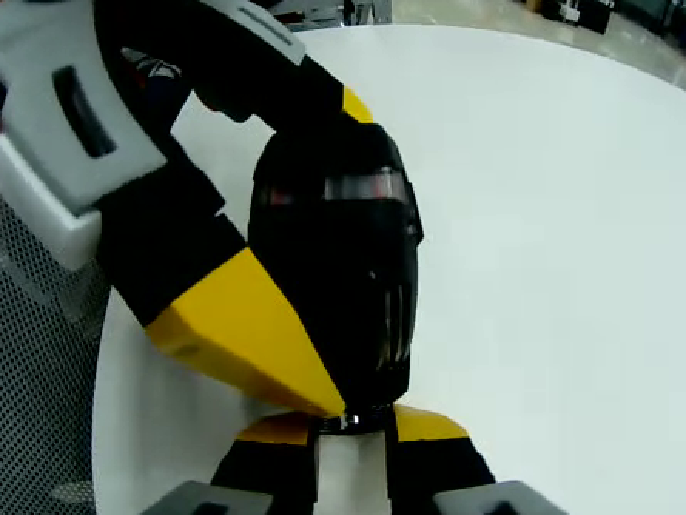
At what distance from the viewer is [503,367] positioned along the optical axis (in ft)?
0.42

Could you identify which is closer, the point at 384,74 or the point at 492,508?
the point at 492,508

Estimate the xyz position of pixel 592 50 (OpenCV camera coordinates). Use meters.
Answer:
(2.695, -2.267, 2.201)

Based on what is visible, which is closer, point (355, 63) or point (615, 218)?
point (615, 218)

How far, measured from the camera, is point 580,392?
0.382ft

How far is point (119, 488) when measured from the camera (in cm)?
10.2

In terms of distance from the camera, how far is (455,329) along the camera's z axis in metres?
0.14

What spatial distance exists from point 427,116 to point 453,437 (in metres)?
0.22

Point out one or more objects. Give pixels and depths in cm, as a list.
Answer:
- tape measure (335, 259): 7.8 cm

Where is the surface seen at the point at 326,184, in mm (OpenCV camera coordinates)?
(-4, -19, 82)

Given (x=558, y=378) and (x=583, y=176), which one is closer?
(x=558, y=378)

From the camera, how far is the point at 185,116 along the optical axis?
0.843 feet

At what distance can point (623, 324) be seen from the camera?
13.0 centimetres

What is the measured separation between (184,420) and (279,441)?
0.07 m

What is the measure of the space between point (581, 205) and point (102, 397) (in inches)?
12.37

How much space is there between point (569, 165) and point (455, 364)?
7.08 inches

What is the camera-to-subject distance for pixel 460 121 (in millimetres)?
223

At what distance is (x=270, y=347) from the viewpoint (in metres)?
0.06
